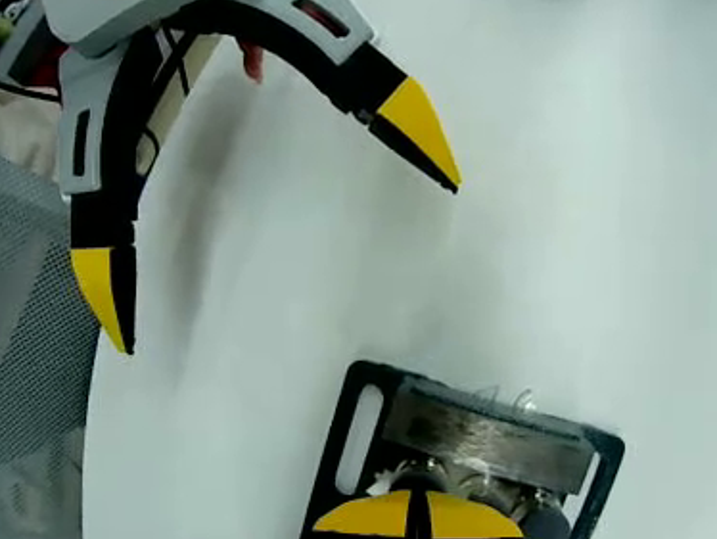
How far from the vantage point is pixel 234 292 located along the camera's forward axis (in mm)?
217

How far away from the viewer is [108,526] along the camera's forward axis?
215 mm

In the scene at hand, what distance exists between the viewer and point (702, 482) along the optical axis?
0.130 meters

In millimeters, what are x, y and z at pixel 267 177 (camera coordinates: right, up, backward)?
(-53, 53, -226)

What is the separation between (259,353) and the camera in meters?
0.206

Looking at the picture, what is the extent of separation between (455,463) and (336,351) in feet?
0.276

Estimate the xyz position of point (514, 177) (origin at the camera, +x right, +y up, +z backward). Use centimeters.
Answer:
(7.7, 4.7, -19.0)

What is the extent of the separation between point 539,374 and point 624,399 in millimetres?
45

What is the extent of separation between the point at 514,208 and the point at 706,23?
0.770ft

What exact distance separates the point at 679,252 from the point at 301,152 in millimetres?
212

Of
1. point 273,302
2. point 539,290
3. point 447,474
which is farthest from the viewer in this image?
point 273,302

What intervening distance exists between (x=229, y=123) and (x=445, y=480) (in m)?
0.235

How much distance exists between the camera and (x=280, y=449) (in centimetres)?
19.3

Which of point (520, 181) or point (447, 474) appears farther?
point (520, 181)

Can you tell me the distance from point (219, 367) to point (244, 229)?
7.7 centimetres

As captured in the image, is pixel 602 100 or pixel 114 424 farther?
pixel 114 424

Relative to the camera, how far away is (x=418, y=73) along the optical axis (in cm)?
21.6

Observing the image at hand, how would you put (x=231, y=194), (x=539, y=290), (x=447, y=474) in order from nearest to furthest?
1. (x=447, y=474)
2. (x=539, y=290)
3. (x=231, y=194)

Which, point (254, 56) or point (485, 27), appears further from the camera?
point (485, 27)

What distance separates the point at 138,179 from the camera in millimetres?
158

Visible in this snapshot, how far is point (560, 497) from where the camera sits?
0.381ft

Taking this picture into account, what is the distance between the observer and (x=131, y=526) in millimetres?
209

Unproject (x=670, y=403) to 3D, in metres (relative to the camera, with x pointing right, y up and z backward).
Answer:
(0.149, -0.064, -0.146)
